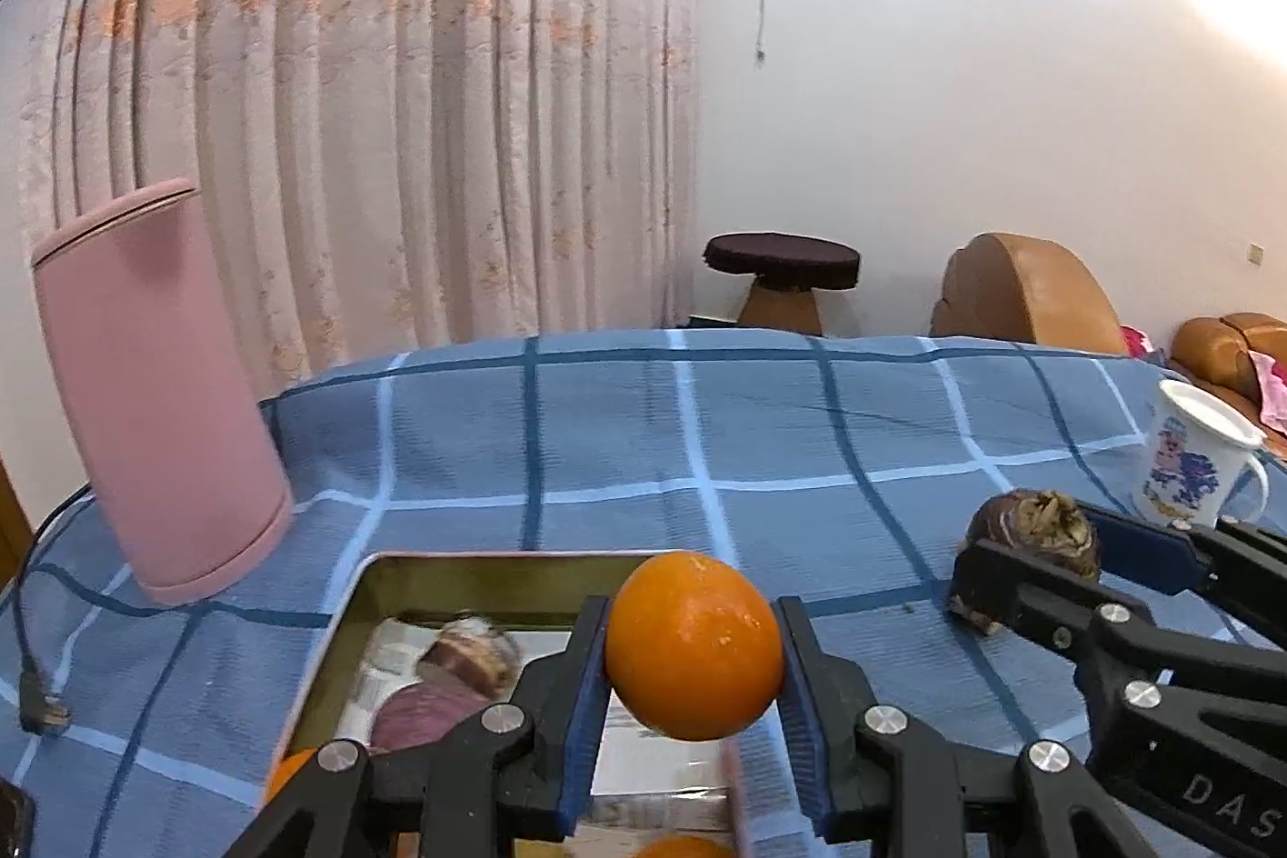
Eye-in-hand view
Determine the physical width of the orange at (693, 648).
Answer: Approximately 3.3 cm.
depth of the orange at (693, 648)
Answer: About 9.4 cm from the camera.
